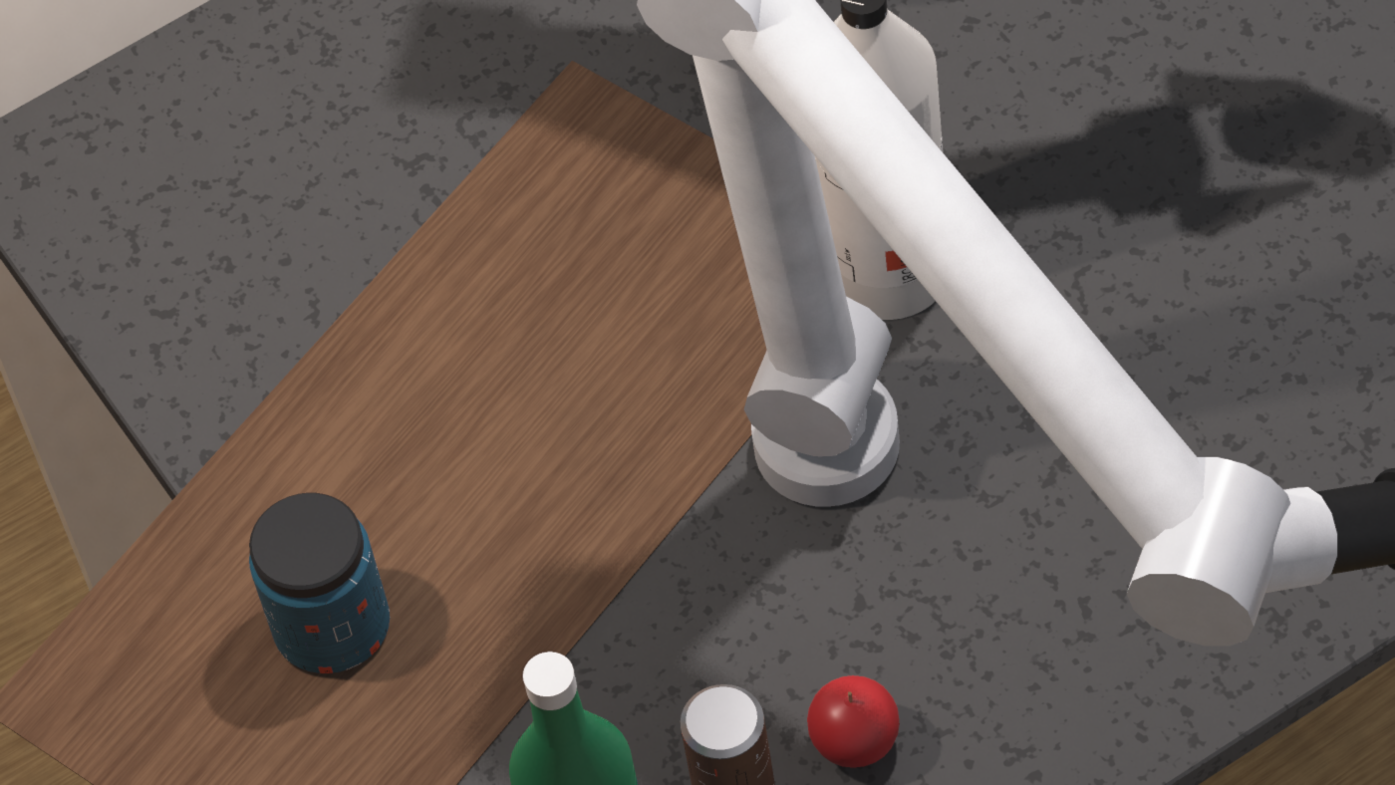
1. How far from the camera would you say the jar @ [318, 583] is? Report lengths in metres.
The camera is 2.89 m from the jar @ [318, 583].
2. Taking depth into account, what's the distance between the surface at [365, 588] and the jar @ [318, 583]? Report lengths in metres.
It's about 0.04 m.
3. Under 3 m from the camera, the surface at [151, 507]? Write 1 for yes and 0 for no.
0
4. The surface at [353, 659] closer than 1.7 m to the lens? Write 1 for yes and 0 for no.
0
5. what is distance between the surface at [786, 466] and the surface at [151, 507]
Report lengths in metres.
It's about 0.90 m.
